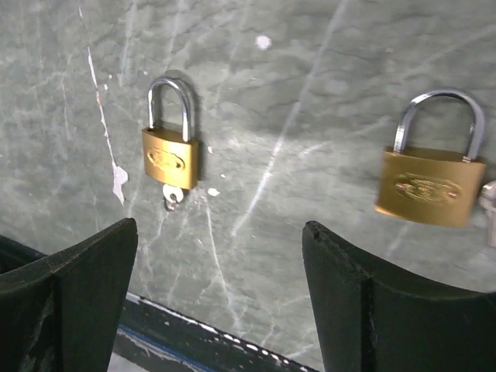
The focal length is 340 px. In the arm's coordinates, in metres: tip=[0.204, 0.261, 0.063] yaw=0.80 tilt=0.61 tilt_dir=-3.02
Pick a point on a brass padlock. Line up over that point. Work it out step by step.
Brass padlock: pixel (431, 177)
Where the gripper would land: (268, 177)
Gap right in the image ≈ 0.077 m
Gap up in the image ≈ 0.023 m
Image right, in the arm's axes = (cos(yaw), sin(yaw)) = (cos(0.80), sin(0.80)) = (0.697, 0.717)
Image up, in the arm's axes = (-sin(yaw), cos(yaw)) = (-0.717, 0.697)
Move = gap right × image right + gap up × image up = 0.077 × (0.697, 0.717) + 0.023 × (-0.717, 0.697) = (0.037, 0.071) m
Target = tip + move = (0.204, 0.261) + (0.037, 0.071) = (0.241, 0.332) m
Length of the move = √(0.037² + 0.071²) = 0.080 m
Lined up to begin with (within 0.02 m)? 0.080 ≥ 0.02, so no
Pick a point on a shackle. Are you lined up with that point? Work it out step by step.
Shackle: pixel (445, 92)
Where the gripper would land: (268, 177)
Gap right in the image ≈ 0.074 m
Gap up in the image ≈ 0.056 m
Image right, in the arm's axes = (cos(yaw), sin(yaw)) = (cos(0.80), sin(0.80)) = (0.697, 0.717)
Image up, in the arm's axes = (-sin(yaw), cos(yaw)) = (-0.717, 0.697)
Move = gap right × image right + gap up × image up = 0.074 × (0.697, 0.717) + 0.056 × (-0.717, 0.697) = (0.011, 0.092) m
Target = tip + move = (0.204, 0.261) + (0.011, 0.092) = (0.215, 0.353) m
Length of the move = √(0.011² + 0.092²) = 0.093 m
Lined up (within 0.02 m)? 0.093 ≥ 0.02, so no
